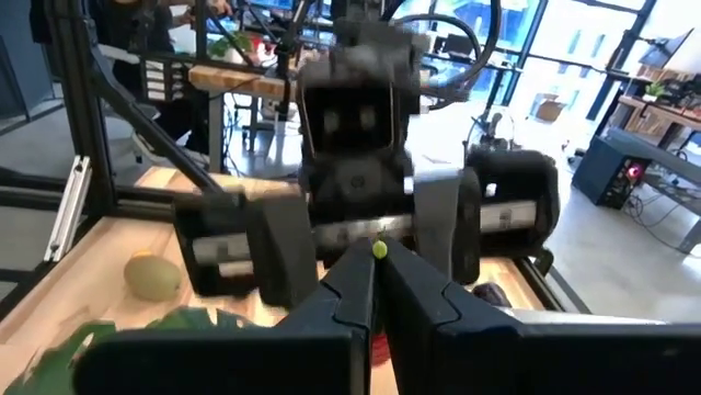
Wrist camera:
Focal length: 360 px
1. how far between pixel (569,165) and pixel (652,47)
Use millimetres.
Approximately 1312 mm
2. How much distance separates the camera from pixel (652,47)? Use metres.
Approximately 3.386 m
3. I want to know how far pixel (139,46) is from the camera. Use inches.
Approximately 64.0 in
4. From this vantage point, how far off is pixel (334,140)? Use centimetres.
Approximately 18.7 cm
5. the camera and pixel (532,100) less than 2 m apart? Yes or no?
No
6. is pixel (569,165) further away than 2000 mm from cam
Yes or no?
Yes
